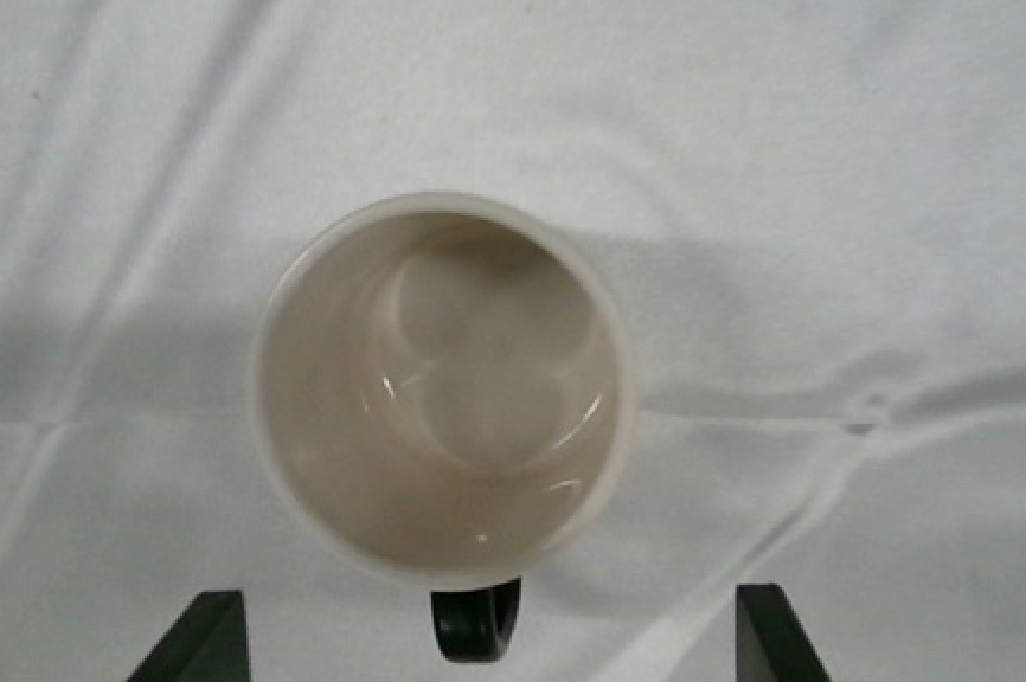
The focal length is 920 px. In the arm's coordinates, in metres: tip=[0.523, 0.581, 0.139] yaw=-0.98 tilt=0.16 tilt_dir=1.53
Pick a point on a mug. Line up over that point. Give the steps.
Mug: at (444, 394)
Where the gripper would land: (573, 450)
Gap right in the image: about -0.042 m
Gap up in the image: about 0.018 m
Image right, in the arm's axes = (cos(yaw), sin(yaw)) = (cos(-0.98), sin(-0.98)) = (0.557, -0.830)
Image up, in the arm's axes = (-sin(yaw), cos(yaw)) = (0.830, 0.557)
Move = gap right * image right + gap up * image up = -0.042 * (0.557, -0.830) + 0.018 * (0.830, 0.557) = (-0.008, 0.045) m
Goal = tip + move = (0.523, 0.581) + (-0.008, 0.045) = (0.515, 0.626) m
Distance to move = sqrt((-0.008)^2 + 0.045^2) = 0.046 m
Already lined up (within 0.02 m)? 0.046 >= 0.02, so no
